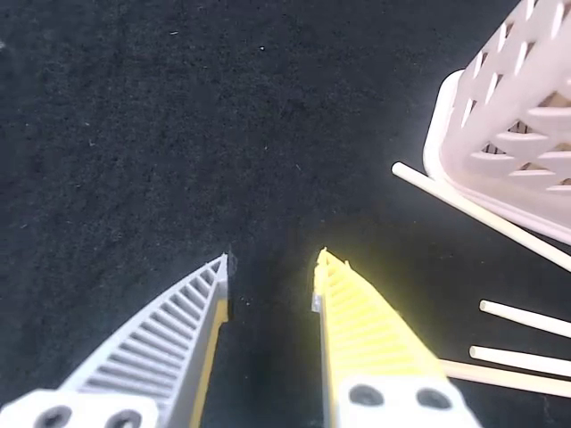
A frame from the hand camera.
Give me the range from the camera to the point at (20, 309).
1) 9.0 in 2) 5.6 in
2)
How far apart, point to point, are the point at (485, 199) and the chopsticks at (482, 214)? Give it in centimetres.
0.7 cm
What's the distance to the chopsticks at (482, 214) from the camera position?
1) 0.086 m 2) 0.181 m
2)
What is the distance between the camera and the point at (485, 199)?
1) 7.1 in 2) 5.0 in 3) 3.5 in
1)
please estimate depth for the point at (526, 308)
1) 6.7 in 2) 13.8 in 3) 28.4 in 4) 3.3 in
1)
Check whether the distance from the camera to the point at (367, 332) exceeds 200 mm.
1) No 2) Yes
1)
